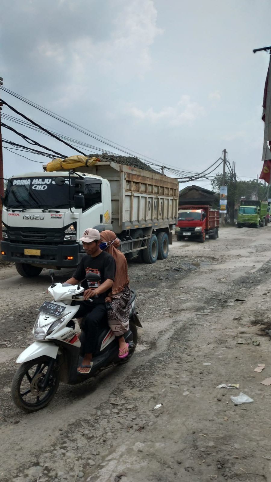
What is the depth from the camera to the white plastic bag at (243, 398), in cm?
342.8
